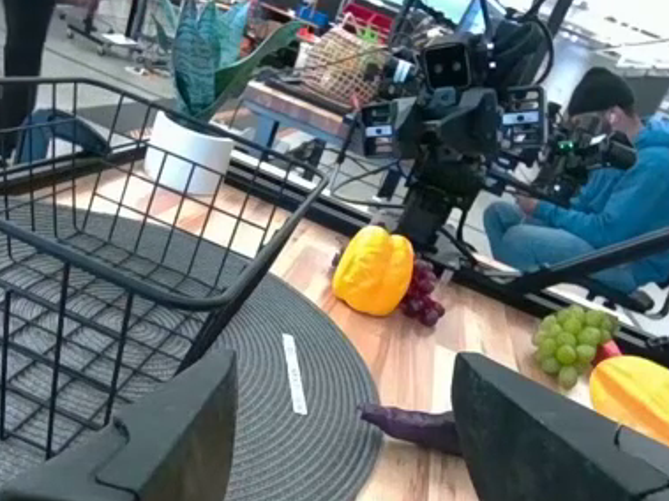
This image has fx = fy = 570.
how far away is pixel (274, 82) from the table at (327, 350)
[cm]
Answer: ~149.9 centimetres
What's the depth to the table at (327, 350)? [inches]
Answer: 18.0 inches.
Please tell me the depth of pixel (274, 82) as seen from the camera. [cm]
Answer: Its depth is about 181.5 centimetres.
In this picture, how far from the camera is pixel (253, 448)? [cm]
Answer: Maybe 32.1 centimetres.
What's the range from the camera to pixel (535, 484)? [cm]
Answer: It's about 7.6 centimetres away.
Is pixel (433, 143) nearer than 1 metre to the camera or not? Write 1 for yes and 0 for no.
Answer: 1
